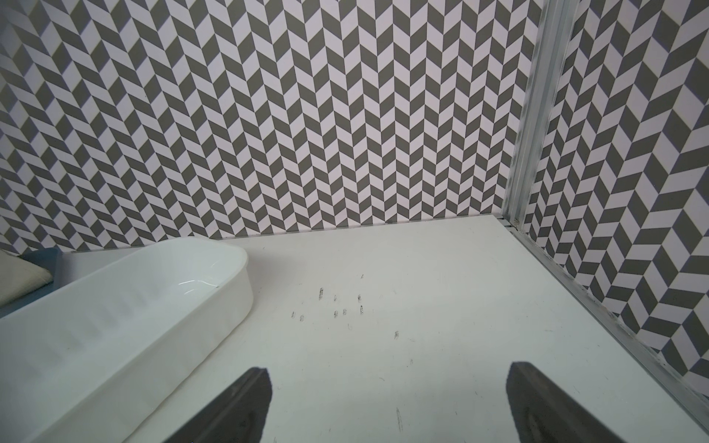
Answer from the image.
Give the lateral move that would center the gripper on the white storage box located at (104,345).
Options: 0.292m right | 0.292m left
0.292m left
I need the approach-axis distance from the fingertips to the white storage box.
Options: 0.126m | 0.085m | 0.186m | 0.058m
0.126m
